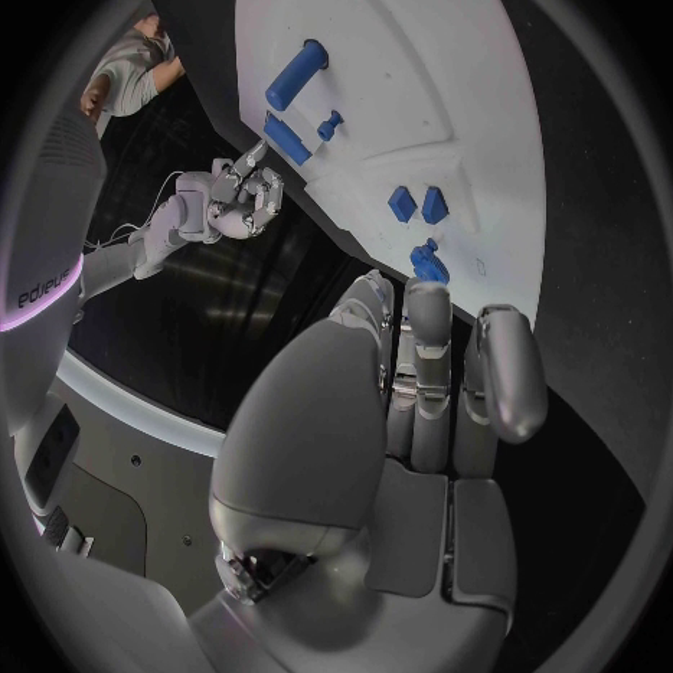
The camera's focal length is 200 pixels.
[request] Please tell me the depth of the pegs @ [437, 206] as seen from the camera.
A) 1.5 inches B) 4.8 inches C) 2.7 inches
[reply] B
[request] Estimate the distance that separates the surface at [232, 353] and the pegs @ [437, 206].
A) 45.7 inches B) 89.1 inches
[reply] A
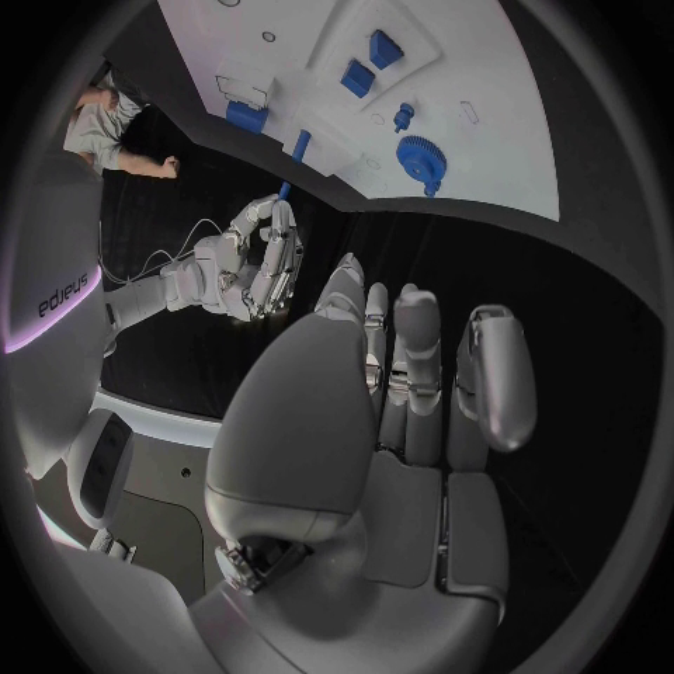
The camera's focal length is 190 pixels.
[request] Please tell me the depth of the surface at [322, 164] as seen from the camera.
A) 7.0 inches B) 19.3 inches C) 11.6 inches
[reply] C
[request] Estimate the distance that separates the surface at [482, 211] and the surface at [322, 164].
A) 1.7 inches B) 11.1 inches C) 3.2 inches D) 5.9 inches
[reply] B
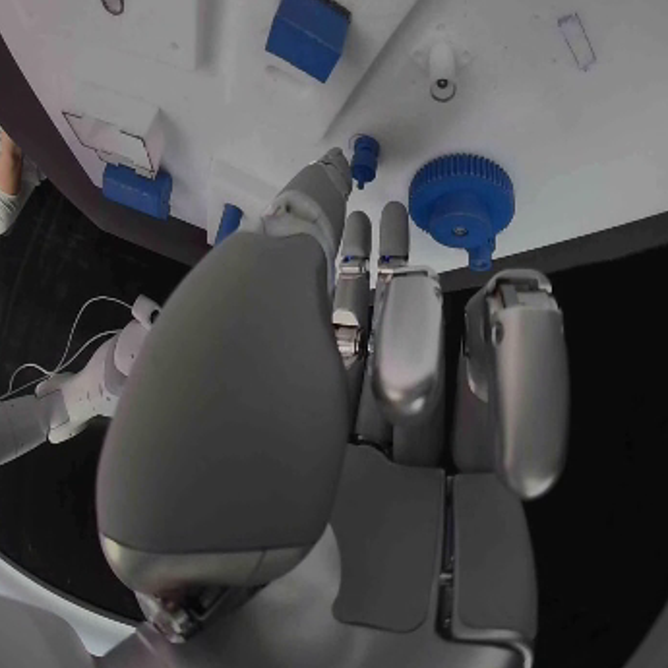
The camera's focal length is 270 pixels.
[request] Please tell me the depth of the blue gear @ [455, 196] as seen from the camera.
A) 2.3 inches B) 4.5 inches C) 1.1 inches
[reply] B
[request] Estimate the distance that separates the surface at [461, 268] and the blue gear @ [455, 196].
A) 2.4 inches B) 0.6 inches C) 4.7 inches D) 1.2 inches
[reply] C
